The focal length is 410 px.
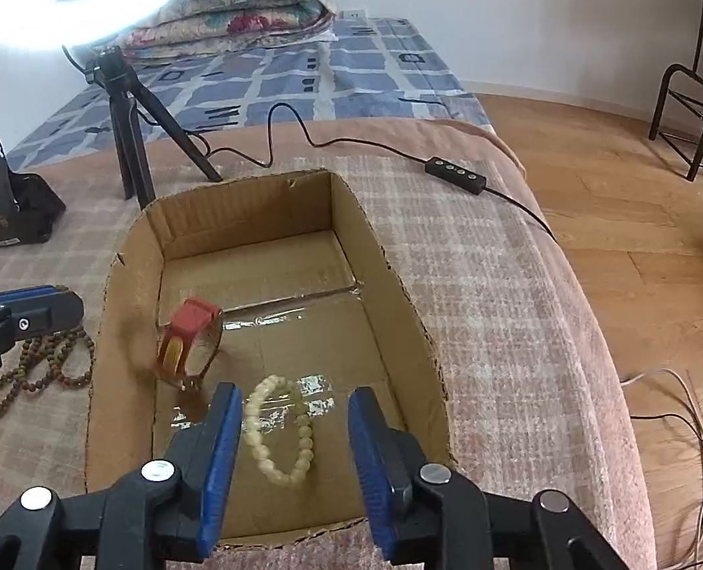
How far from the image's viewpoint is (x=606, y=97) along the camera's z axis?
4.807ft

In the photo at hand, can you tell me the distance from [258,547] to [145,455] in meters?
0.109

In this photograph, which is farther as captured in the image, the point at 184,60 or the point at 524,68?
the point at 524,68

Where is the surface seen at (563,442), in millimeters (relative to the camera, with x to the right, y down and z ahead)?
(138, 97, 221)

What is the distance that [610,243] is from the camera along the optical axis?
2.849ft

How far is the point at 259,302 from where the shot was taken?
29.8 centimetres

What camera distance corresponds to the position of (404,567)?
0.583 ft

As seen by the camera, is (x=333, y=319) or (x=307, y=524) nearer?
(x=307, y=524)

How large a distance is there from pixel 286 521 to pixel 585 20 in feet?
6.266

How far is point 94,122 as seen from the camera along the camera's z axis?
26.37 inches

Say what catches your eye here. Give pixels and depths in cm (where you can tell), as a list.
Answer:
- black tripod (125, 138): 31.5 cm
- pale bead bracelet (280, 427)
- open cardboard box (404, 308): 22.6 cm
- red-strapped watch (189, 341): 22.4 cm
- brown bead necklace (44, 365)

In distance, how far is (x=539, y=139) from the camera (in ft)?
4.067

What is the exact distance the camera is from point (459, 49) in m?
1.406

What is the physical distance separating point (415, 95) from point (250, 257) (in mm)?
489

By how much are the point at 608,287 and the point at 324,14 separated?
3.147 feet

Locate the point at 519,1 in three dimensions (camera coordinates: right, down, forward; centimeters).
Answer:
(71.4, -109.7, 122.8)

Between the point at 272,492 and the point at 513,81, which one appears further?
the point at 513,81

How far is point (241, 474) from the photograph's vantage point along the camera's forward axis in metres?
0.207
